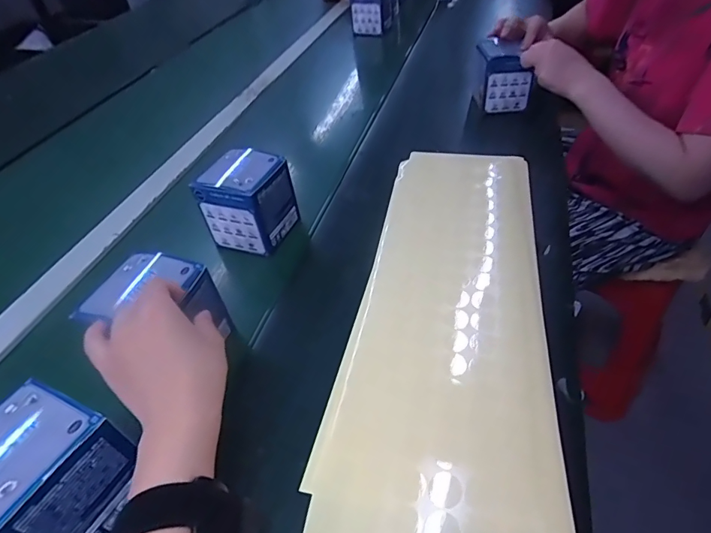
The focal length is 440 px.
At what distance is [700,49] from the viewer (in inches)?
23.08

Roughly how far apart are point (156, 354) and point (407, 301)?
0.256 metres

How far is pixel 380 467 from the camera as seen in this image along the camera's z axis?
338 mm

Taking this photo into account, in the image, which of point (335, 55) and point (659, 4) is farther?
point (335, 55)

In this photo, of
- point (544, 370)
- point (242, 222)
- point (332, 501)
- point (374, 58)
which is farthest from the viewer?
point (374, 58)

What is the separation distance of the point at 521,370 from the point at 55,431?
0.356 m

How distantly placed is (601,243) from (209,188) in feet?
2.183

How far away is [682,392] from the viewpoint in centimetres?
119.2

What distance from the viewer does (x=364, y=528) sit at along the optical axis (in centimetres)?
31.5

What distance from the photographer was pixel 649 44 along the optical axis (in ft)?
2.274

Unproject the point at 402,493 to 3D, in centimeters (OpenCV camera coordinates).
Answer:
(3.5, 16.8, 32.3)

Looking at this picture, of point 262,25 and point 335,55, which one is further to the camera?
point 262,25

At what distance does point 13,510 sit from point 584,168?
3.018ft

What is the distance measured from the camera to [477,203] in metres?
0.574

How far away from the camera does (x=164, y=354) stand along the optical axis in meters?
0.288

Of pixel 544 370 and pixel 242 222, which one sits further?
pixel 242 222

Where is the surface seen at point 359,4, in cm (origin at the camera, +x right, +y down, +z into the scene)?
(1.1, -64.2, 109.7)

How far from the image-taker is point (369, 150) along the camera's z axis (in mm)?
736

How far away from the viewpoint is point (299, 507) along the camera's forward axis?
33.2cm

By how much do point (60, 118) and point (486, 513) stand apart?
1.285m

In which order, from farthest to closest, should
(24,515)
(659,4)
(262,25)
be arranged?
(262,25) → (659,4) → (24,515)

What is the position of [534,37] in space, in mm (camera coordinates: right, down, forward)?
(306, -390, 737)

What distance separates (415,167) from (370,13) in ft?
2.052
